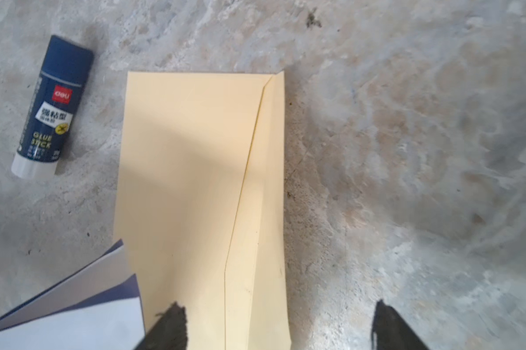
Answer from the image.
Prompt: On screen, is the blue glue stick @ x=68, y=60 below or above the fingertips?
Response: Above.

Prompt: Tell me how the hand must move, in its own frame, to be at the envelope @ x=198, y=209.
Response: 0.048 m left, 0.025 m down, 0.091 m forward.

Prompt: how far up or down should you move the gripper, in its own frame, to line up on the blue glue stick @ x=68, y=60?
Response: 0.050 m up.

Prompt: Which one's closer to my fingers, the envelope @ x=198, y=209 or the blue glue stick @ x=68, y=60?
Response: The envelope.

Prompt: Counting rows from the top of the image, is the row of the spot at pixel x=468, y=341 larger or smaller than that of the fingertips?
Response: Larger.

